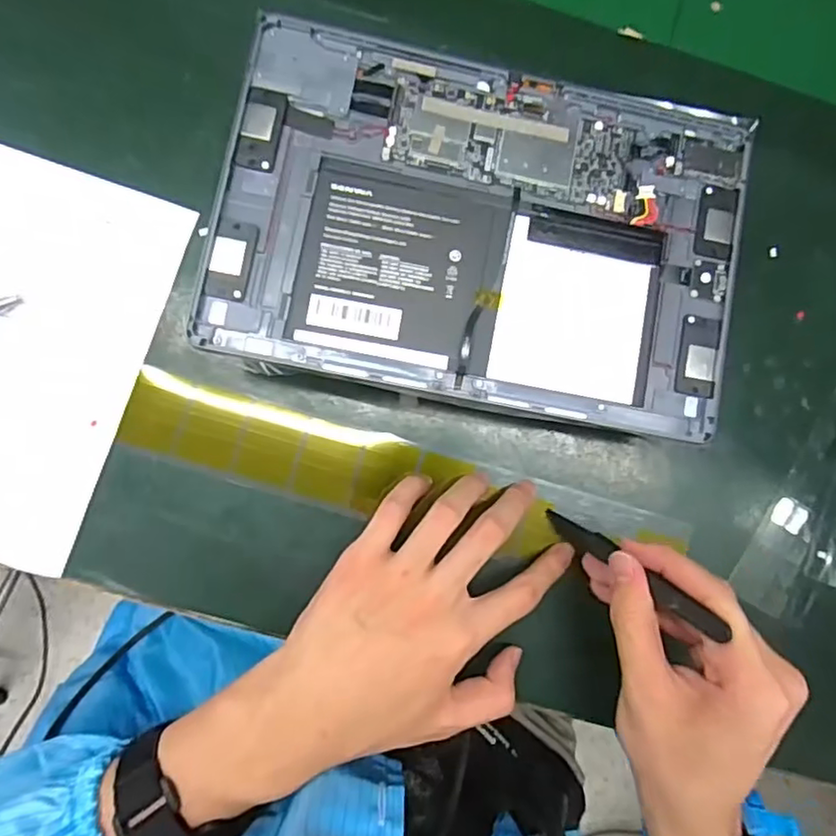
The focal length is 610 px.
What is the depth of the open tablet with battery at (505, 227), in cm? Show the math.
Edge pixels: (221, 181), (732, 297)
Real span ≈ 26.0 cm
Apparent span = √((732 - 221)² + (297 - 181)²) = 524 px
Distance = focal length · real span / apparent span = 610 · 26.0 / 524 = 30.3 cm
